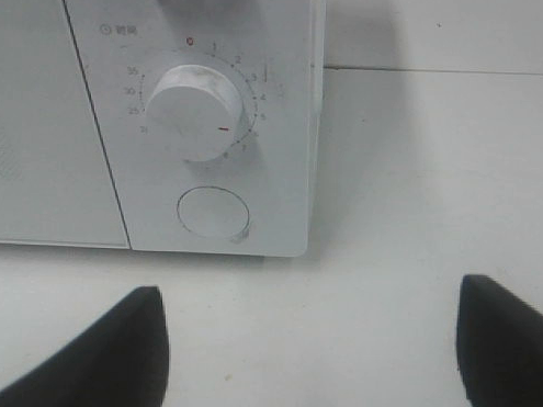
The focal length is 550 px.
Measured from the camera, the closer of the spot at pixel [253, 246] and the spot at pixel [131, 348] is the spot at pixel [131, 348].
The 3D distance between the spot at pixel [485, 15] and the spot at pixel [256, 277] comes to 435 millimetres.
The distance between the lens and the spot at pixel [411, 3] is 586 millimetres.
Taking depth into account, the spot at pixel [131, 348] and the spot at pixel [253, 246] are 168 millimetres apart.
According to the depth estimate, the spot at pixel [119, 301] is 103 millimetres from the camera.
